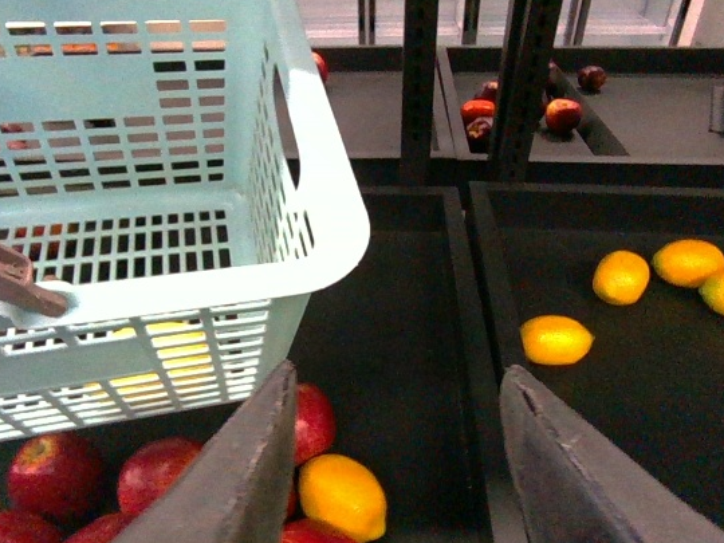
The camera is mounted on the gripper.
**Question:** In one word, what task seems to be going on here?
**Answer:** Sorting

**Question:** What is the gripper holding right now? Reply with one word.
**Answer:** Nothing

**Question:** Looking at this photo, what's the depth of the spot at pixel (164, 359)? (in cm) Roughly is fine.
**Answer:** Seen from the camera, the spot at pixel (164, 359) lies at a depth of 26 centimetres.

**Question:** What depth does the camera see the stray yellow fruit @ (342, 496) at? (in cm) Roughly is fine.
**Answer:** Looking through the camera, the stray yellow fruit @ (342, 496) is about 44 centimetres away.

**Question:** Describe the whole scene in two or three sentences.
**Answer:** A pale green plastic basket with slotted sides sits on the left, above dark trays with red and yellow fruit in them. A few yellow fruits lie in the tray on the right, and more fruit is visible on dark shelving at the back. Two dark gripper fingers reach in from the bottom of the view.

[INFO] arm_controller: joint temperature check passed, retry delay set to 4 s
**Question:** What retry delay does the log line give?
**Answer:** The retry delay is 4 s.

